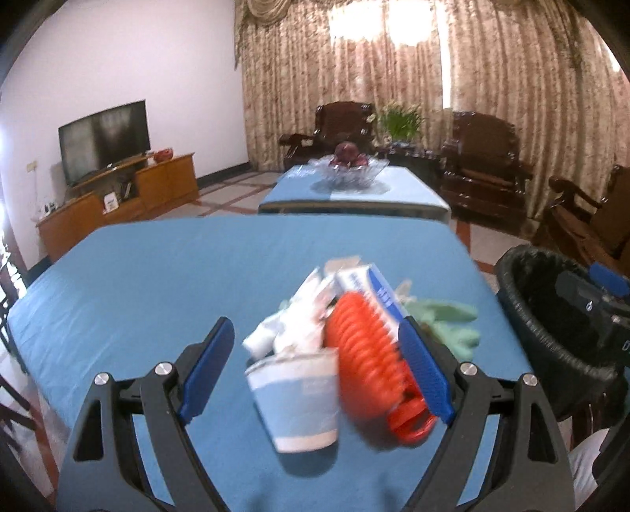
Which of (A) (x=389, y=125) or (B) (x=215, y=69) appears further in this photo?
(B) (x=215, y=69)

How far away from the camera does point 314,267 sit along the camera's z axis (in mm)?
404

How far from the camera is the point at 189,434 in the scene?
0.164 m

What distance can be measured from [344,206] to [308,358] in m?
0.567

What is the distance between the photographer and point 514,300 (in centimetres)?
25.0

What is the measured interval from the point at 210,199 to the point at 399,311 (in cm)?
282.1

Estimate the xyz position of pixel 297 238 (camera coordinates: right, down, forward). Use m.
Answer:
(-0.041, -0.040, 0.491)

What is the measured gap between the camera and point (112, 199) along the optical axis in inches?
72.30

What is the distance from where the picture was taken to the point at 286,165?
2479 mm

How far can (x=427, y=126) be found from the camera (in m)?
2.191

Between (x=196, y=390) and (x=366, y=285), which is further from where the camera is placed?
(x=366, y=285)

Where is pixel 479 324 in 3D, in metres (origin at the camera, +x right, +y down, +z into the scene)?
(0.219, 0.090, 0.264)

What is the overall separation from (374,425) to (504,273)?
302 millimetres

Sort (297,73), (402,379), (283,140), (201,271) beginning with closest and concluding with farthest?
(402,379)
(201,271)
(283,140)
(297,73)

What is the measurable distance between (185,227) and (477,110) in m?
2.811

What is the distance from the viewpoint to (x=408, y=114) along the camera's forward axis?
1823 millimetres

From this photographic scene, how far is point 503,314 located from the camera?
10.63 inches

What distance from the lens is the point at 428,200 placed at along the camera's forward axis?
0.687 meters

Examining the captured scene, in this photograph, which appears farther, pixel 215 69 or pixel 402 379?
pixel 215 69

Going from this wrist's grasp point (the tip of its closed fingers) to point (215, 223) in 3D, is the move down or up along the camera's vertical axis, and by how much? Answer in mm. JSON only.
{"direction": "up", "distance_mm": 127}

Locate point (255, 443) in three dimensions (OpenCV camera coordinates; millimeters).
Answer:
(-56, 167, 165)

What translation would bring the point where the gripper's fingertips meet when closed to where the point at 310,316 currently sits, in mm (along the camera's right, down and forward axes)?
(-6, 18, 88)

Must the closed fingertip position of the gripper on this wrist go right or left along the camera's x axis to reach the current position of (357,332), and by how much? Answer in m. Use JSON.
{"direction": "right", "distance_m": 0.033}

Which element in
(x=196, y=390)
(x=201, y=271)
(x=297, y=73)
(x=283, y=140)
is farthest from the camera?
(x=297, y=73)

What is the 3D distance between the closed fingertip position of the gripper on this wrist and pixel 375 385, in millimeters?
76

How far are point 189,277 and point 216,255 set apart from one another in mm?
78

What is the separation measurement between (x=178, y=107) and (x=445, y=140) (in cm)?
335.6
